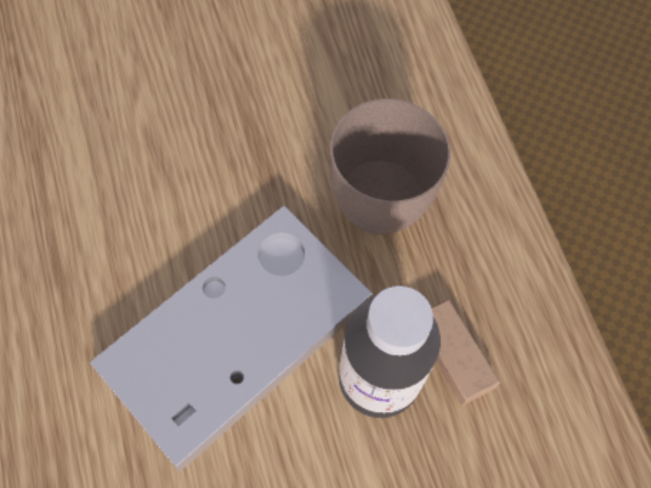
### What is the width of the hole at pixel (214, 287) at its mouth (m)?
0.014 m

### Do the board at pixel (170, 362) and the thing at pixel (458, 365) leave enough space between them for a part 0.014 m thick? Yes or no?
yes

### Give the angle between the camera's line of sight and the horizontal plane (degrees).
66 deg

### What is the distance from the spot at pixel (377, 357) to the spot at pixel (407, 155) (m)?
0.171 m

